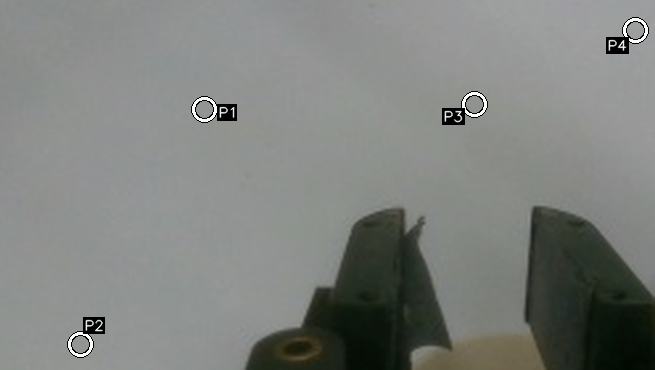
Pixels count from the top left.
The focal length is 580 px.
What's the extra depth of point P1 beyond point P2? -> Approx. 4.2 cm
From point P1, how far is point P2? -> Approx. 8.9 cm
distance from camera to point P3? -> Approx. 20.8 cm
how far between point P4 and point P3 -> Approx. 7.9 cm
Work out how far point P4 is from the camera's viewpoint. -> Approx. 22.0 cm
